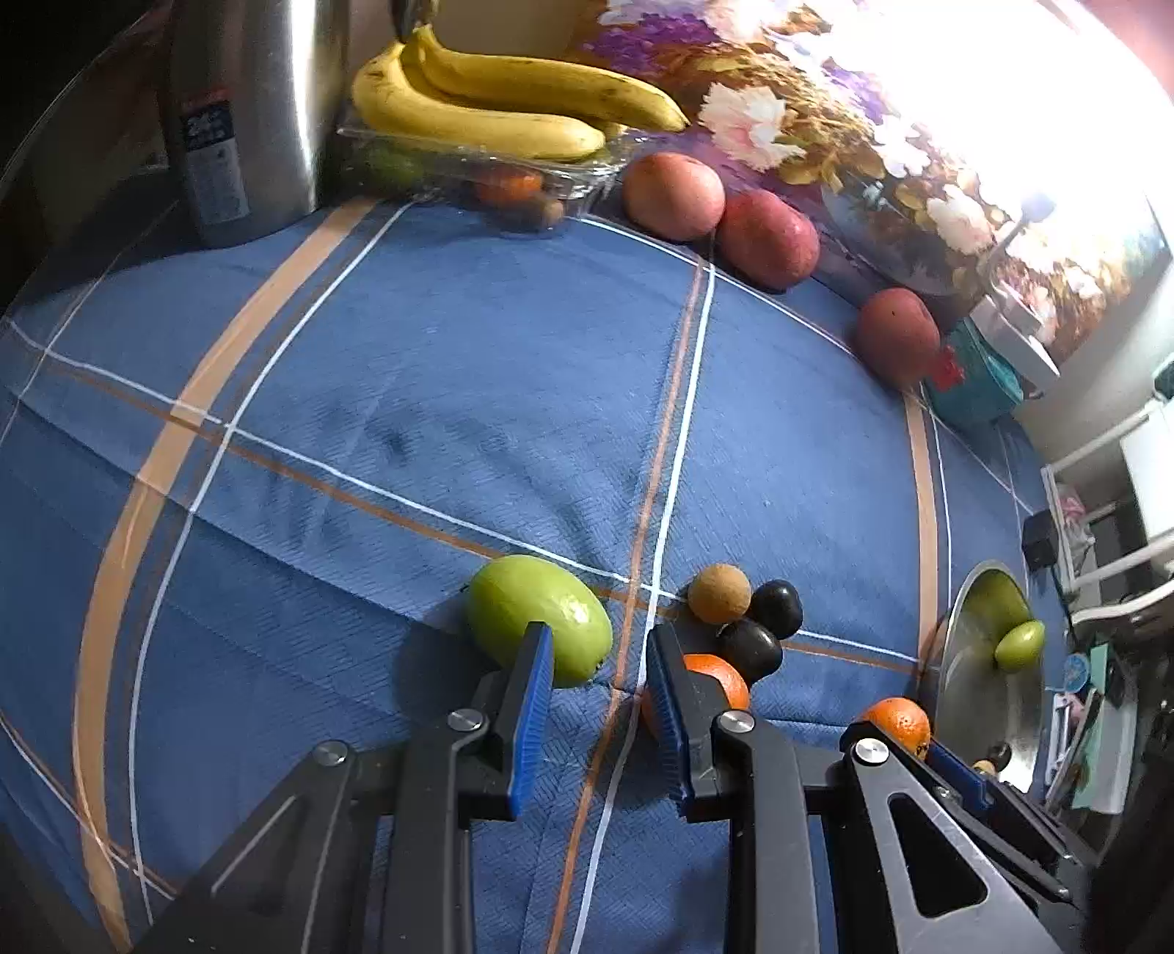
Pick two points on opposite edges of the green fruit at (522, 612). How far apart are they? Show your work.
Physical size ≈ 5.0 cm
Endpoints: (468, 591), (610, 646)
Apparent size = √((610 − 468)² + (646 − 591)²) = 152 px
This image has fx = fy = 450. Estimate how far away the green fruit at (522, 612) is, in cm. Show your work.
Depth = focal length × physical size / apparent size = 450 × 5.0 / 152 = 14.8 cm
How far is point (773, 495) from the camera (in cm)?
21.9
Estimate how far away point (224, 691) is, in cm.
11.7
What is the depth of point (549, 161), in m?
0.20
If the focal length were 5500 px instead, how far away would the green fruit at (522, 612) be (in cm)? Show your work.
Depth = focal length × physical size / apparent size = 5500 × 5.0 / 152 = 180.9 cm
